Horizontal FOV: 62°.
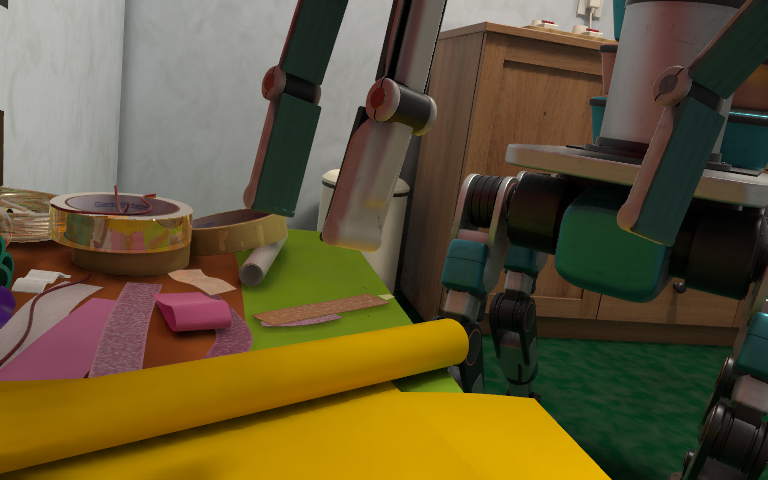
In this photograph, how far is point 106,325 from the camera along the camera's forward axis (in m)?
0.36

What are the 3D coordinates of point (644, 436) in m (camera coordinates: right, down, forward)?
(0.526, 0.397, 1.283)

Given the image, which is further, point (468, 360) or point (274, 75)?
point (468, 360)

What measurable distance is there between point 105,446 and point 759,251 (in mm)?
756

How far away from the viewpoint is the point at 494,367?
5.016ft

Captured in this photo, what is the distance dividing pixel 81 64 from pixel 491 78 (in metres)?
0.91

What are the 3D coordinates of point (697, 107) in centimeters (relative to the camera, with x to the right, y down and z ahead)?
(12.6, -5.3, 25.5)

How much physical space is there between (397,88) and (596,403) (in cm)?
131.9

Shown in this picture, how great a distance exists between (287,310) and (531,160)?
462 mm

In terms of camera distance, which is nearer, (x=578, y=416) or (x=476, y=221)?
(x=476, y=221)

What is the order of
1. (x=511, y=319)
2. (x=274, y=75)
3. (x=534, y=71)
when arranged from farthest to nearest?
(x=534, y=71), (x=511, y=319), (x=274, y=75)

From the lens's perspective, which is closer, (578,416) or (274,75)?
(274,75)

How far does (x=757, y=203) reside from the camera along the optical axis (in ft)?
2.22

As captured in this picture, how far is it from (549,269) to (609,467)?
0.66 meters

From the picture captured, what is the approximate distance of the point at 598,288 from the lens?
79.4 cm

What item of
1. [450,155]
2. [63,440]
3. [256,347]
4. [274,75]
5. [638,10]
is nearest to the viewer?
[63,440]

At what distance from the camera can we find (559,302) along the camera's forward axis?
1.74 metres

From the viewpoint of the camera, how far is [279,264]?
0.55 m

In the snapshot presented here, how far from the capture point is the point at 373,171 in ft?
0.84

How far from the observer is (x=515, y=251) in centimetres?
109.5

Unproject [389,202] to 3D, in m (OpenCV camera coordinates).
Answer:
(0.002, -0.016, 0.269)

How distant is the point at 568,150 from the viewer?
34.01 inches

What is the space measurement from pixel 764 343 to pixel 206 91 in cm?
152.5
